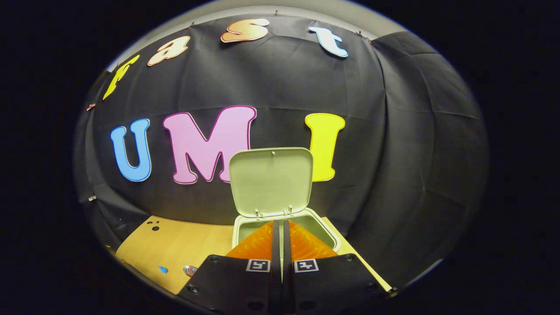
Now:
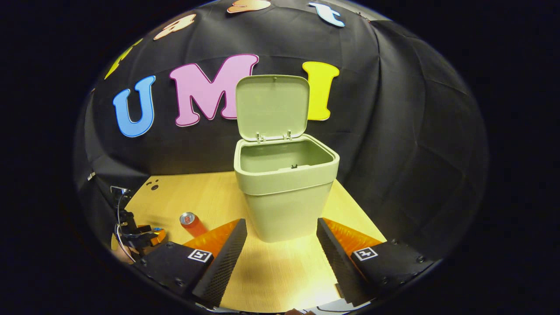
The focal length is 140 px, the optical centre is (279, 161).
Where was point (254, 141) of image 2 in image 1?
[253, 217]
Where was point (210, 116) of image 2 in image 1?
[208, 178]
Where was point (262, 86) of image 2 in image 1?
[259, 161]
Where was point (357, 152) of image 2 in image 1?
[362, 204]
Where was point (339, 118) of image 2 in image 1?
[344, 173]
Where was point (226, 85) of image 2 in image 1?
[223, 145]
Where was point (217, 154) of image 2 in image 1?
[217, 209]
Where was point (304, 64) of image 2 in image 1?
[307, 119]
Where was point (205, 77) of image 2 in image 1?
[200, 133]
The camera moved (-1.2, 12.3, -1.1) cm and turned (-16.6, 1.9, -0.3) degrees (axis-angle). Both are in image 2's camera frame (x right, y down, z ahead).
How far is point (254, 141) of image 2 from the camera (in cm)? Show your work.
Same point in image 1: (253, 217)
Lens distortion: too large to triangulate
Depth by eye ~ 37.0 cm
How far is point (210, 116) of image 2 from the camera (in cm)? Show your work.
Same point in image 1: (208, 178)
Lens distortion: too large to triangulate
Depth by eye ~ 47.6 cm
